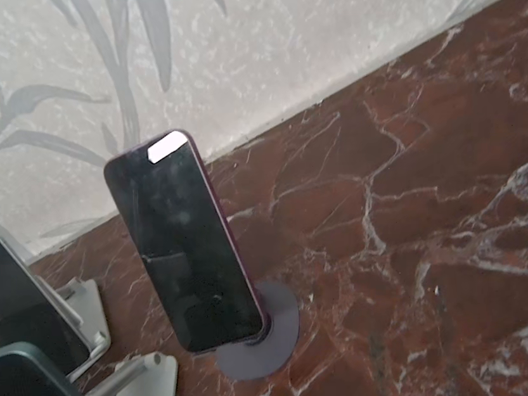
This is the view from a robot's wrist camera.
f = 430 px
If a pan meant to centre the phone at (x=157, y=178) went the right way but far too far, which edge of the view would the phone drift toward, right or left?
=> right
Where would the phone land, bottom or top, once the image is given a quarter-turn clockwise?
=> top
